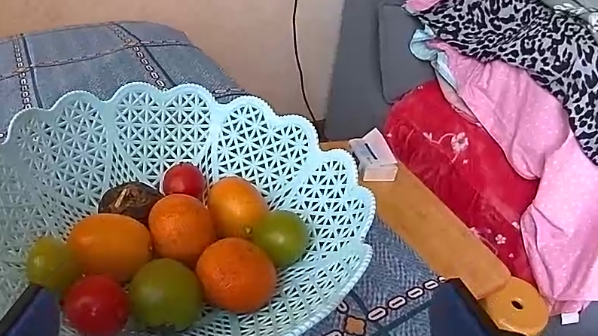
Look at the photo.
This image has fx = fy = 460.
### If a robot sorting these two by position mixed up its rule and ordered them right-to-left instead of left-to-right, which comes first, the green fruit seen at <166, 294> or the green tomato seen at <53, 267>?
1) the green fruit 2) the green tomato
1

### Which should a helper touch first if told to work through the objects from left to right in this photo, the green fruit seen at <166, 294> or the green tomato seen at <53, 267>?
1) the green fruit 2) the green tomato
2

